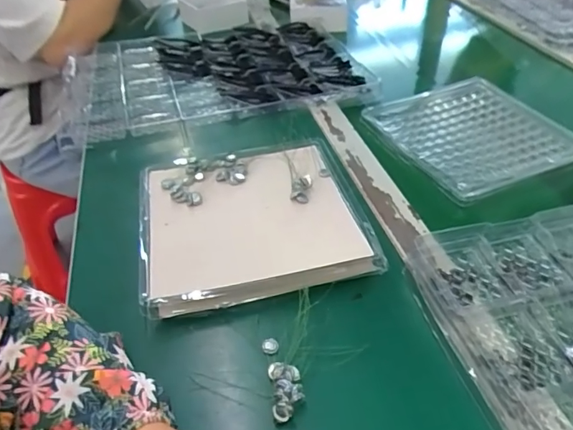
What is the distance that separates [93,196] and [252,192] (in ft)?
0.67

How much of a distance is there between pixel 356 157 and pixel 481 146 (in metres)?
0.17

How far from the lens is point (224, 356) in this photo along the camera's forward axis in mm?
369

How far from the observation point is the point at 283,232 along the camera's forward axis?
453 mm

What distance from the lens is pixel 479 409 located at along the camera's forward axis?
12.82 inches

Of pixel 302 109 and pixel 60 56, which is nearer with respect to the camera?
pixel 302 109

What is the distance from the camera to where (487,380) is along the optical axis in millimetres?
339

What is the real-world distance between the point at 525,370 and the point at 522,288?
2.98 inches

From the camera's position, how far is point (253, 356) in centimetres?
36.6

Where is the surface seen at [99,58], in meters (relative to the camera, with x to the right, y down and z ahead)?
(-0.319, -0.268, 0.807)

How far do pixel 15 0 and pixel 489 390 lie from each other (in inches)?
36.64

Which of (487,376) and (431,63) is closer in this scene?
(487,376)

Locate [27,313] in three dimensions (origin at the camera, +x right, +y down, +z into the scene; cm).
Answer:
(-17.2, 6.5, 31.4)

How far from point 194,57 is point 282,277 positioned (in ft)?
1.73

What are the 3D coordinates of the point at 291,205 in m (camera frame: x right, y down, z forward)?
(0.005, -0.010, 0.474)

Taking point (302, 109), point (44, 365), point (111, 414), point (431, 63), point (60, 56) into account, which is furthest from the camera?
point (431, 63)

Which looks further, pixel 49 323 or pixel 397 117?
pixel 397 117

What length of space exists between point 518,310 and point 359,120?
1.213ft

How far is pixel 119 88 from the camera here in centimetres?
71.5

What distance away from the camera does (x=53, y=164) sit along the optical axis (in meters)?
1.05

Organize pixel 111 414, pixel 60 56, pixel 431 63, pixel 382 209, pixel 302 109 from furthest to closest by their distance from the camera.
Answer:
pixel 431 63, pixel 60 56, pixel 302 109, pixel 382 209, pixel 111 414

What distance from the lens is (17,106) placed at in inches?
41.12

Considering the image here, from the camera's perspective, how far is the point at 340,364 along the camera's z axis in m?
0.36
